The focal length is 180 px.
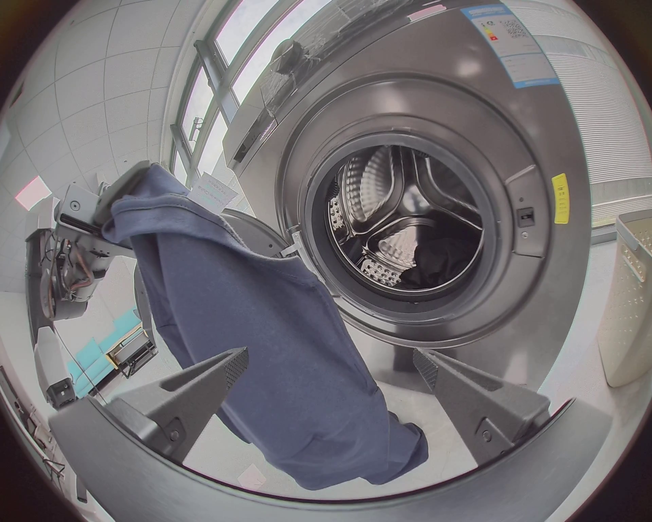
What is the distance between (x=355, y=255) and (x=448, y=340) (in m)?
0.368

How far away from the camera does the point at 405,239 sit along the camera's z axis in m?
0.523

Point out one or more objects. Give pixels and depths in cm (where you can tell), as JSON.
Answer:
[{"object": "dark garment", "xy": [446, 261], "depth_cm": 32.8}, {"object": "blue garment", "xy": [285, 326]}, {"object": "open washing machine", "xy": [435, 88]}]

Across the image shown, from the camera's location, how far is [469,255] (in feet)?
0.964

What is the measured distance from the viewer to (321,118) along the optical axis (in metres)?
0.211

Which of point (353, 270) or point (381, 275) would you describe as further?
point (381, 275)

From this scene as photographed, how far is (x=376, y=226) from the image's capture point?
570 mm

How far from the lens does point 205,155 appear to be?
5.791 ft

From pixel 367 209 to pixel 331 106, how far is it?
395 millimetres

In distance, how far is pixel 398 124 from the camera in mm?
168

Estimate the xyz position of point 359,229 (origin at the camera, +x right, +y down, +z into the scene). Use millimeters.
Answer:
(116, -109, 620)

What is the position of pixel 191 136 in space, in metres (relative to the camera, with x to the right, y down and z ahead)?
(-1.723, -1.574, 1.592)

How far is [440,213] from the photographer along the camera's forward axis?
1.370 feet

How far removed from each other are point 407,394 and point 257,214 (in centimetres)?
65.1

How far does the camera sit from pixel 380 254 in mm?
607

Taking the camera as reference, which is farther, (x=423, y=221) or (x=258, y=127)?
(x=423, y=221)

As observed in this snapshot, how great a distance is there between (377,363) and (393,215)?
1.412ft

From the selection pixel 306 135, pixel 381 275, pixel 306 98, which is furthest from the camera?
pixel 381 275
